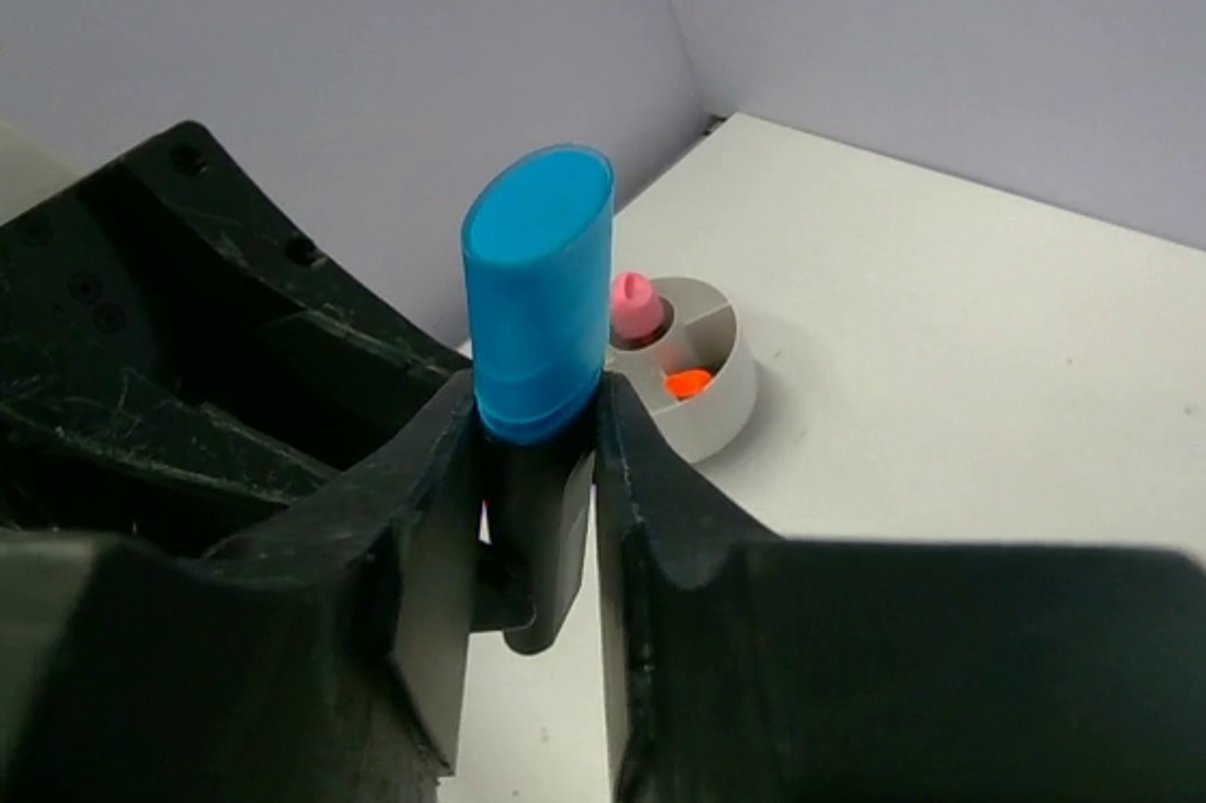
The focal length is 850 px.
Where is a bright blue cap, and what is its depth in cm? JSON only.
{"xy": [537, 231], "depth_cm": 9.9}
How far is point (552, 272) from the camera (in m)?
0.100
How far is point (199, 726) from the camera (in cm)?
4.3
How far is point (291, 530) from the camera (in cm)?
8.0
